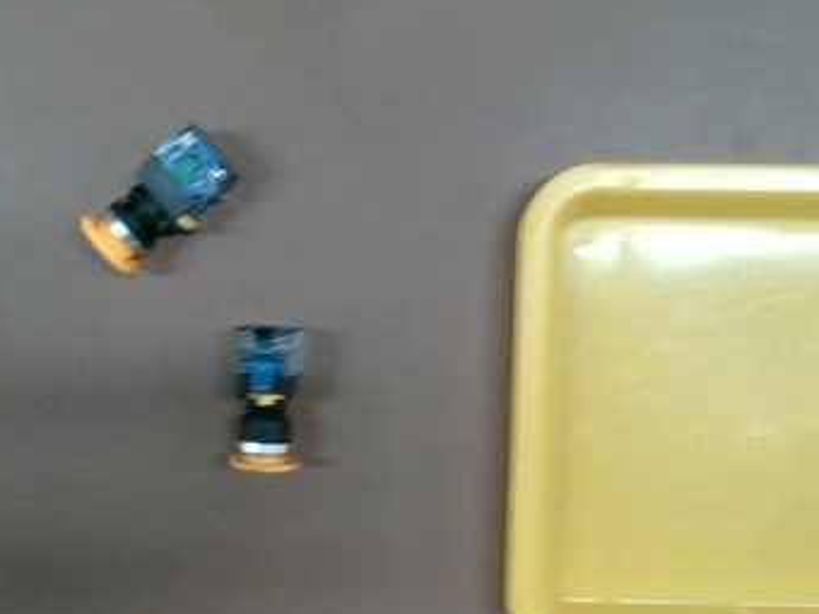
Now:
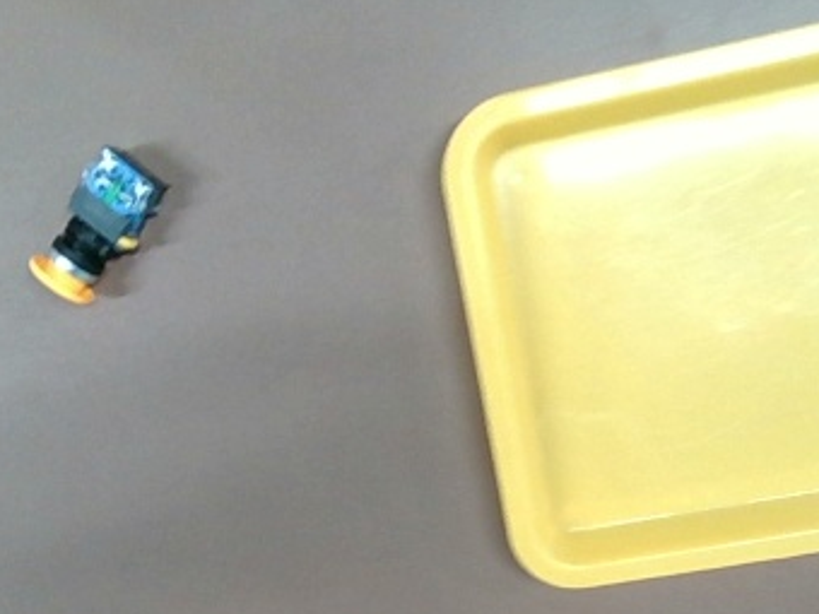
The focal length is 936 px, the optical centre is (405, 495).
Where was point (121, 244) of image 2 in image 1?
[181, 222]
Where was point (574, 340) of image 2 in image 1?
[606, 414]
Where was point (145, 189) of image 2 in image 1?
[219, 173]
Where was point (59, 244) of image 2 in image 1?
[117, 208]
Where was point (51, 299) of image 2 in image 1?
[94, 262]
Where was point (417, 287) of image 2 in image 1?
[466, 331]
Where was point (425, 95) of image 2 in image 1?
[514, 148]
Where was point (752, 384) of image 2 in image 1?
[766, 490]
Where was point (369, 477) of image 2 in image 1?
[376, 508]
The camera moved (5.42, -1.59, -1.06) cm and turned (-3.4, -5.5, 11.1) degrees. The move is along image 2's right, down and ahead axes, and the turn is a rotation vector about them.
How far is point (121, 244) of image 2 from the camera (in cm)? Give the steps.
In image 1: (181, 222)
Lens distortion: small
Corrected for the turn = (181, 222) rotated by (3.4, 5.5, -11.1) degrees = (217, 207)
Disparity in x = 217 - 121 = 96 px
Pixels from centre = 217 - 405 = -188 px
Depth = (focal length * move right - pixels from centre * move ahead) / disparity = (936 * 5.42 - (-188) * (-1.06)) / 96 = (5073.12 - 199.28) / 96 = 4873.84 / 96 = 50.8 cm
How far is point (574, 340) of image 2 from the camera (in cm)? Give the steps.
In image 1: (606, 414)
Lens distortion: small
Corrected for the turn = (606, 414) rotated by (3.4, 5.5, -11.1) degrees = (678, 308)
Disparity in x = 678 - 574 = 104 px
Pixels from centre = 678 - 405 = 273 px
Depth = (focal length * move right - pixels from centre * move ahead) / disparity = (936 * 5.42 - 273 * (-1.06)) / 104 = (5073.12 - (-289.38)) / 104 = 5362.5 / 104 = 51.6 cm
